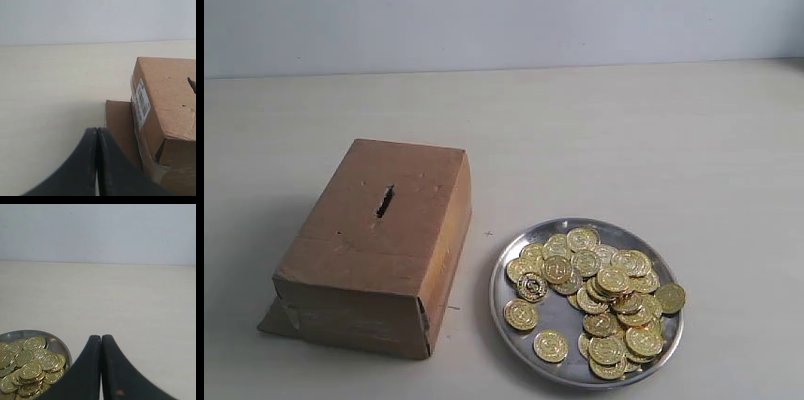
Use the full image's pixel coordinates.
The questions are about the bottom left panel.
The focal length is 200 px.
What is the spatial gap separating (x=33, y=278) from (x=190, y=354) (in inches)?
18.29

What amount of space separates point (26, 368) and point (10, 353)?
0.051 meters

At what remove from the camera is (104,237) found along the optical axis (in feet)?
2.104

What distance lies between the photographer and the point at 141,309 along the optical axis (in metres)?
0.470

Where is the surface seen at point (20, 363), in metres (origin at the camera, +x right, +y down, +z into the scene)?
(-0.126, 0.100, 0.335)

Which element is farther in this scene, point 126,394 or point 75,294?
point 75,294

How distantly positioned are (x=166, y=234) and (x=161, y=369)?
17.42 inches

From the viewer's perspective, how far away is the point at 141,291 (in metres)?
0.535

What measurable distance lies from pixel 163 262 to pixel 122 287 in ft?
0.722

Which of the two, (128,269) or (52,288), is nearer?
(52,288)

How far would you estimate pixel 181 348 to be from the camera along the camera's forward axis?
37.2cm

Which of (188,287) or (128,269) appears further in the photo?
(128,269)

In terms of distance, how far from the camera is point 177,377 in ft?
1.062

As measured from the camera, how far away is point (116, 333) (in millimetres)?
406

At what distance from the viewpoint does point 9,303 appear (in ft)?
1.642

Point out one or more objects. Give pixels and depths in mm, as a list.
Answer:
- plate (60,345): 362 mm

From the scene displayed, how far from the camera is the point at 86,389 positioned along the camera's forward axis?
66mm

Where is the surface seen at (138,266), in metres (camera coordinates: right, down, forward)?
(0.135, -0.120, 0.671)
